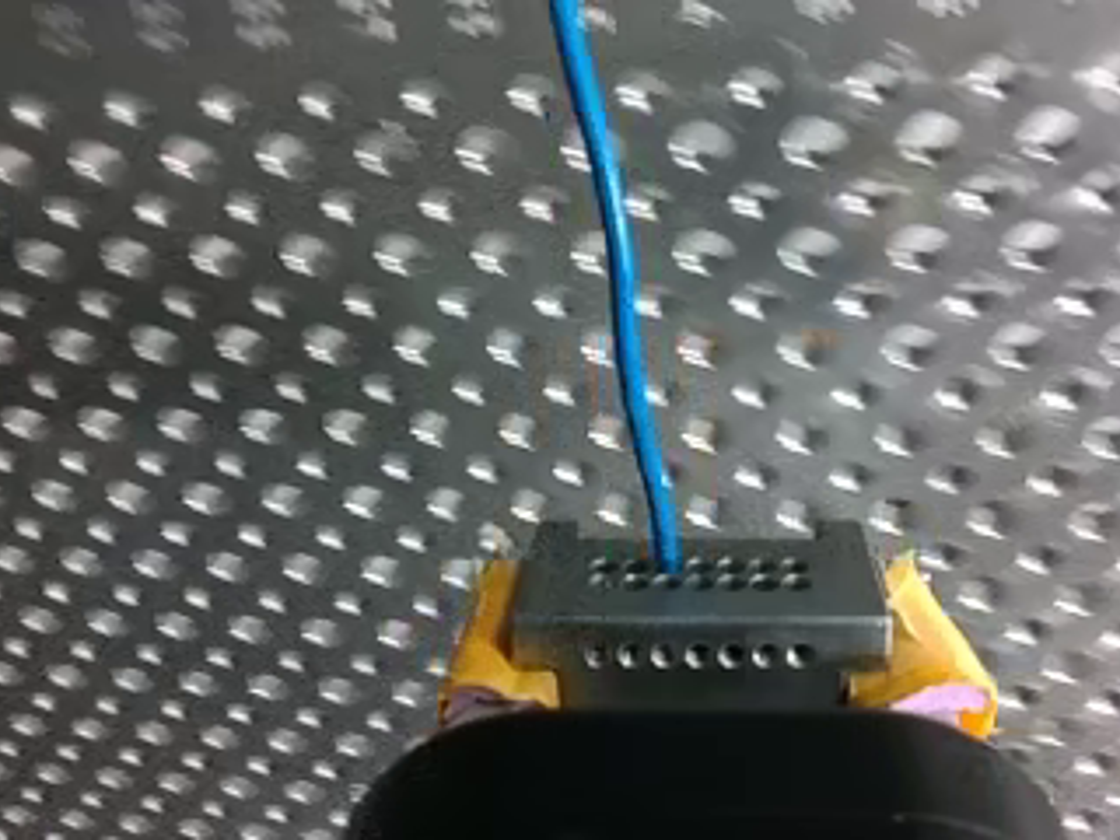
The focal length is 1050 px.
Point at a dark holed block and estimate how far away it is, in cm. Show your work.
Location: (743, 631)
Opposite edges: (512, 616), (887, 616)
Size in the image = 887 - 512 = 375 px
Physical size ~ 4.0 cm
Distance from the camera = focal length * physical size / size in the image = 1050 * 4.0 / 375 = 11.2 cm
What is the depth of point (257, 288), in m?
0.218
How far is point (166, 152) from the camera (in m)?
0.205
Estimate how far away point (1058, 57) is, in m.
0.174
